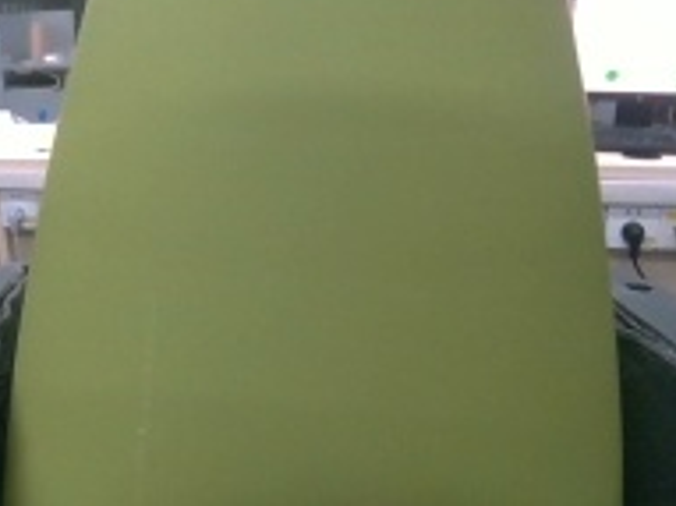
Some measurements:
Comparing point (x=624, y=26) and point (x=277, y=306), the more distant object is point (x=624, y=26).
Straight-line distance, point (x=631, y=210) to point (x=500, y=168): 147.6 centimetres.
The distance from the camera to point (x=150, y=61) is 6.6 centimetres.
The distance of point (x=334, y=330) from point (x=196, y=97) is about 2.3 centimetres.
